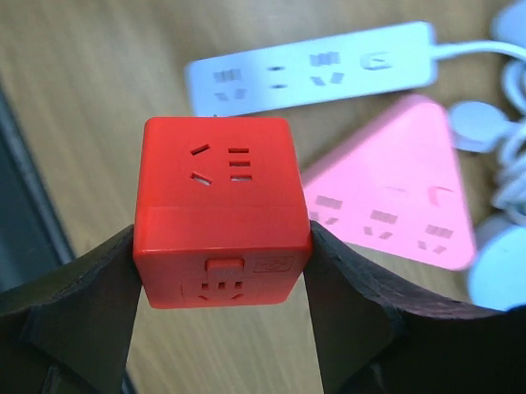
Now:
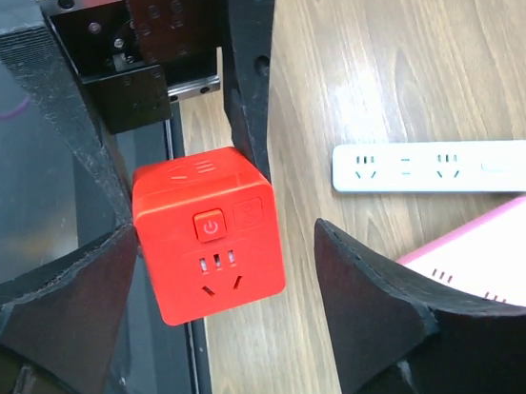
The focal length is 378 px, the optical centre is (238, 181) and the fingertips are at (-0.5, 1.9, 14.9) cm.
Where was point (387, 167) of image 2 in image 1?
[254, 81]
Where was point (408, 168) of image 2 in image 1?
[279, 80]
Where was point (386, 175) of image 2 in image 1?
[253, 92]
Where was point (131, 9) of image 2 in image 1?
out of view
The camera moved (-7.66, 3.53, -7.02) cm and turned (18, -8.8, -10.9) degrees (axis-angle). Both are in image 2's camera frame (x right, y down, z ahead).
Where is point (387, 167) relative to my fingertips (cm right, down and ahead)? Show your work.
Same point in image 1: (254, 81)
Lens distortion: small
Corrected for the turn = (254, 81) rotated by (-18, 8.8, 10.9) degrees = (319, 211)
Shift in x = 319 - 387 = -68 px
Pixels from centre = 319 - 238 = 81 px
Depth = (focal length * move right - pixels from centre * move ahead) / shift = (378 * (-7.66) - 81 * (-7.02)) / (-68) = (-2895.48 - (-568.62)) / (-68) = -2326.86 / (-68) = 34.2 cm
Right of the camera = (x - centre x) * depth / focal length = (387 - 238) * 34.2 / 378 = 13.5 cm
Down from the camera = (y - centre y) * depth / focal length = (167 - 181) * 34.2 / 378 = -1.3 cm
From the fingertips = (right, down, depth) - fingertips = (13.5, -1.3, 34.2) - (-0.5, 1.9, 14.9) = (14.0, -3.2, 19.3) cm
If I closed now, would that point be between the fingertips? no
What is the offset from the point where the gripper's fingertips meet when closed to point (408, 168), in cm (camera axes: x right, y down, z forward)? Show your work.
Same point in image 1: (279, 80)
Lens distortion: small
Corrected for the turn = (279, 80) rotated by (-18, 8.8, 10.9) degrees = (344, 214)
Shift in x = 344 - 408 = -64 px
Pixels from centre = 344 - 238 = 106 px
Depth = (focal length * move right - pixels from centre * move ahead) / shift = (378 * (-7.66) - 106 * (-7.02)) / (-64) = (-2895.48 - (-744.12)) / (-64) = -2151.36 / (-64) = 33.6 cm
Right of the camera = (x - centre x) * depth / focal length = (408 - 238) * 33.6 / 378 = 15.1 cm
Down from the camera = (y - centre y) * depth / focal length = (168 - 181) * 33.6 / 378 = -1.2 cm
From the fingertips = (right, down, depth) - fingertips = (15.1, -1.2, 33.6) - (-0.5, 1.9, 14.9) = (15.6, -3.1, 18.7) cm
If I closed now, would that point be between the fingertips? no
